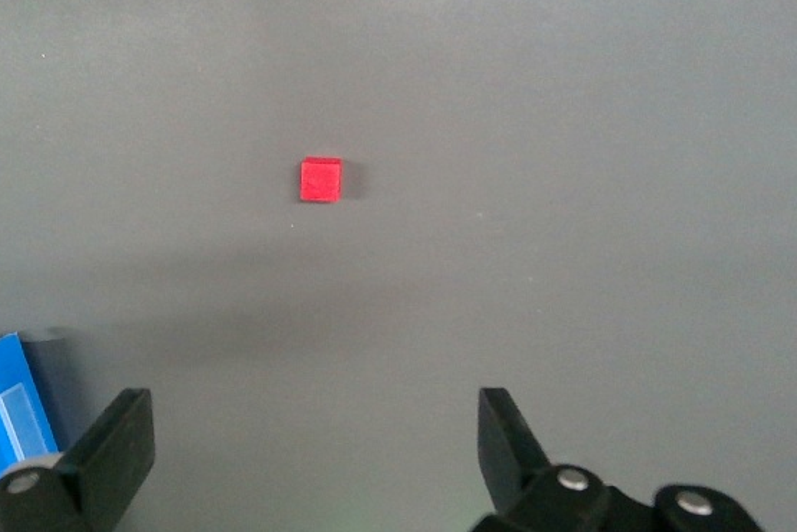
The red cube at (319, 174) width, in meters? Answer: about 0.039 m
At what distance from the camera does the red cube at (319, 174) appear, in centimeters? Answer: about 53.6 cm
